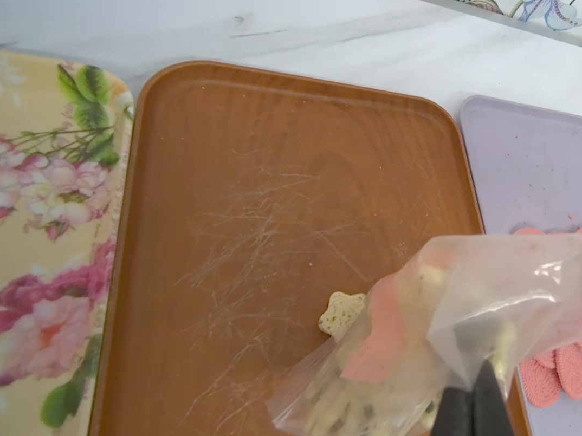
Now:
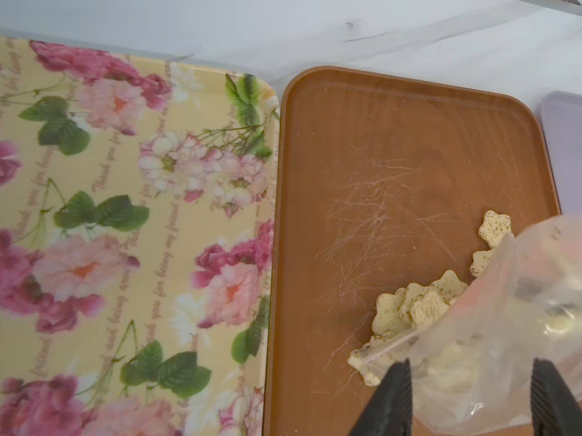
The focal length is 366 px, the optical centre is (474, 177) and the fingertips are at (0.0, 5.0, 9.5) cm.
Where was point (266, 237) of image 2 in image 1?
[104, 262]
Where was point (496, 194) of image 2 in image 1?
[410, 202]
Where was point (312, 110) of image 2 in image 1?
[183, 111]
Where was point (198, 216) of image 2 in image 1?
[2, 240]
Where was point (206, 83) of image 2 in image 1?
[29, 75]
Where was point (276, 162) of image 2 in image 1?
[124, 170]
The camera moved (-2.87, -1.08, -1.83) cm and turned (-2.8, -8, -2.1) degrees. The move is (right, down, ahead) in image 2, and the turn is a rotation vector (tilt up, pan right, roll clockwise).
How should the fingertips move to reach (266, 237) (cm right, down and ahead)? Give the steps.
Match in image 1: (104, 262)
Lens distortion: small
Corrected for the turn = (104, 262) rotated by (2.8, 8, 2.1) degrees = (195, 224)
Parallax in x = 195 - 266 = -71 px
Pixels from centre = 195 - 474 = -279 px
Depth = (focal length * move right - pixels from centre * move ahead) / parallax = (366 * (-2.87) - (-279) * (-1.83)) / (-71) = (-1050.42 - 510.57) / (-71) = -1560.99 / (-71) = 22.0 cm
Right of the camera: about -12.5 cm
Down from the camera: about 3.4 cm
From the fingertips = (right, down, depth) - fingertips = (-12.5, 3.4, 22.0) - (0.0, 5.0, 9.5) = (-12.5, -1.6, 12.5) cm
If I closed now, would that point be between the fingertips? no
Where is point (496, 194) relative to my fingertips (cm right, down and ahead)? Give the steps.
Match in image 1: (410, 202)
Lens distortion: small
Corrected for the turn = (410, 202) rotated by (2.8, 8, 2.1) degrees = (461, 182)
Parallax in x = 461 - 496 = -35 px
Pixels from centre = 461 - 474 = -13 px
Depth = (focal length * move right - pixels from centre * move ahead) / parallax = (366 * (-2.87) - (-13) * (-1.83)) / (-35) = (-1050.42 - 23.79) / (-35) = -1074.21 / (-35) = 30.7 cm
Right of the camera = (x - centre x) * depth / focal length = (496 - 474) * 30.7 / 366 = 1.8 cm
Down from the camera = (y - centre y) * depth / focal length = (194 - 177) * 30.7 / 366 = 1.4 cm
From the fingertips = (right, down, depth) - fingertips = (1.8, 1.4, 30.7) - (0.0, 5.0, 9.5) = (1.8, -3.6, 21.2) cm
If I closed now, would that point be between the fingertips? no
